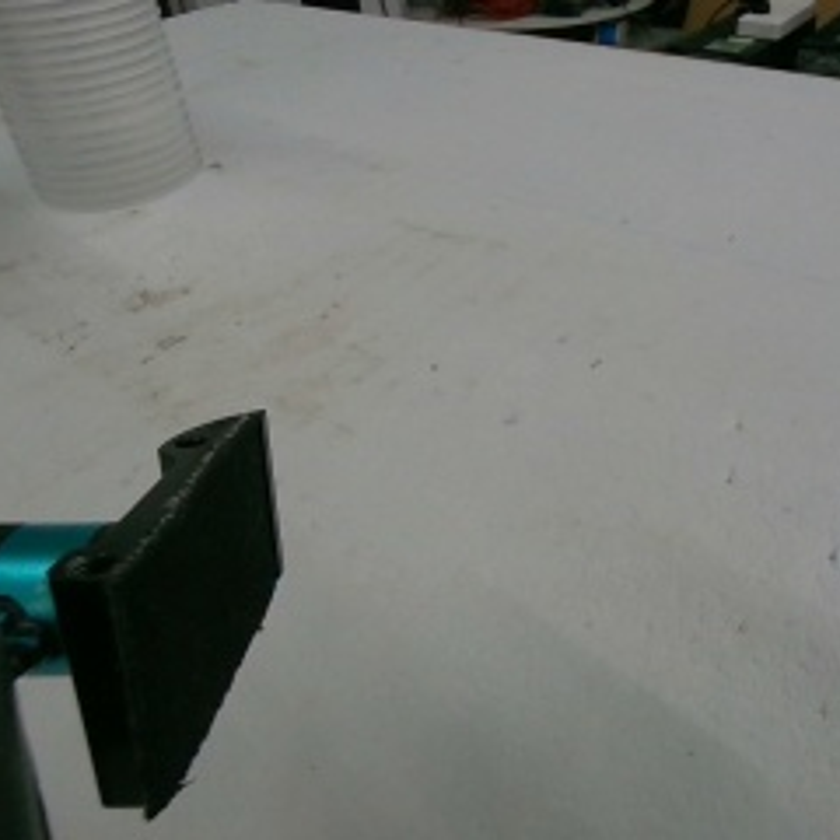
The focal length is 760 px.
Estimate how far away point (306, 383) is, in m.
0.208
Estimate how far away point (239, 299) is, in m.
0.245
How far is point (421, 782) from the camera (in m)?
0.123
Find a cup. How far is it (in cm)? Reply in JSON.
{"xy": [96, 106], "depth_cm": 28.7}
